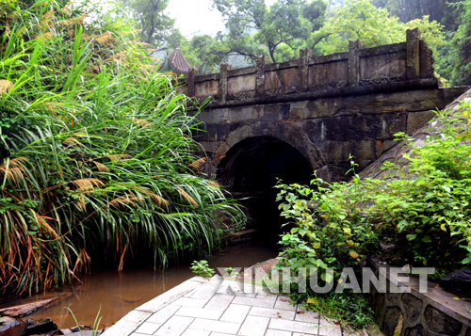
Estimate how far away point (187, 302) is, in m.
2.64
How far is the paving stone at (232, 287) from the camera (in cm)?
295.8
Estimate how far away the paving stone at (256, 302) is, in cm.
266.8
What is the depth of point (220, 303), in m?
2.66
